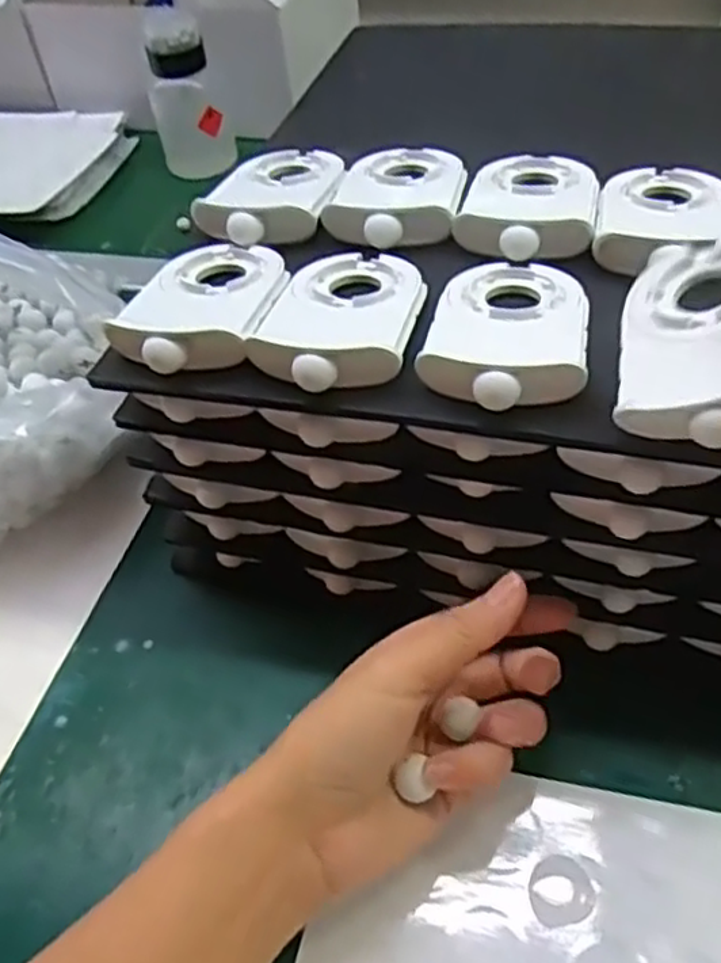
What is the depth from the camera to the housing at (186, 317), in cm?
34.2
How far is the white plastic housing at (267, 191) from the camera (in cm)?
39.5
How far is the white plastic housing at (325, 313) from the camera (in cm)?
32.8
